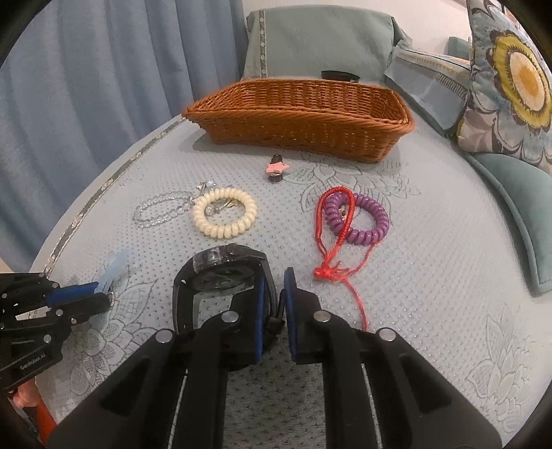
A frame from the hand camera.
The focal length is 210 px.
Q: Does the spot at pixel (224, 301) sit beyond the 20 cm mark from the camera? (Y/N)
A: N.
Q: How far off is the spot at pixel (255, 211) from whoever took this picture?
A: 17.6 cm.
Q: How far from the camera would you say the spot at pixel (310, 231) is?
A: 16.6 cm.
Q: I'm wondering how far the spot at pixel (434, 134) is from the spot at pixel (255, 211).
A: 42.0 cm.
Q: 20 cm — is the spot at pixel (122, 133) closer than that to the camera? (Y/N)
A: N.
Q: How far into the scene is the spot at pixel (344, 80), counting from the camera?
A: 75.7 cm.
